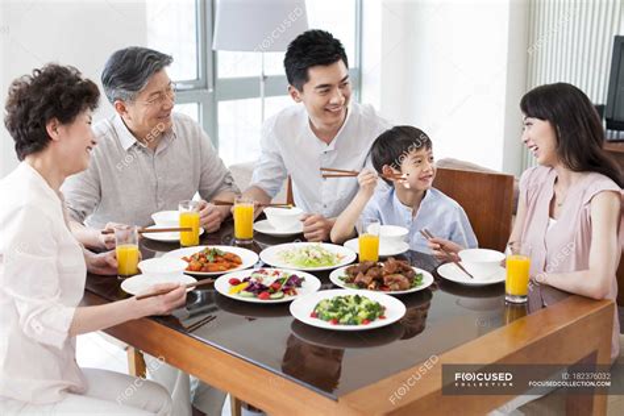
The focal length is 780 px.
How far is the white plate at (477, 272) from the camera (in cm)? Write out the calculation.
Edges: (436, 273), (505, 276)
Physical span ≈ 17.4 cm
Span in the image = √((505 - 436)² + (276 - 273)²) = 69 px
Distance from the camera = focal length · physical span / span in the image = 780 · 17.4 / 69 = 196.7 cm
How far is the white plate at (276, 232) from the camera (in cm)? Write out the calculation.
Edges: (253, 227), (302, 230)
Physical span ≈ 15.6 cm
Span in the image = √((302 - 253)² + (230 - 227)²) = 49 px
Distance from the camera = focal length · physical span / span in the image = 780 · 15.6 / 49 = 248.3 cm
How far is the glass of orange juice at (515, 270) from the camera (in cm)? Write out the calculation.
Edges: (510, 244), (510, 302)
Physical span ≈ 13.6 cm
Span in the image = 302 - 244 = 58 px
Distance from the camera = focal length · physical span / span in the image = 780 · 13.6 / 58 = 182.9 cm
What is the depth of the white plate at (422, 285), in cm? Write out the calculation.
Edges: (328, 277), (434, 280)
Physical span ≈ 26.6 cm
Span in the image = √((434 - 328)² + (280 - 277)²) = 106 px
Distance from the camera = focal length · physical span / span in the image = 780 · 26.6 / 106 = 195.7 cm
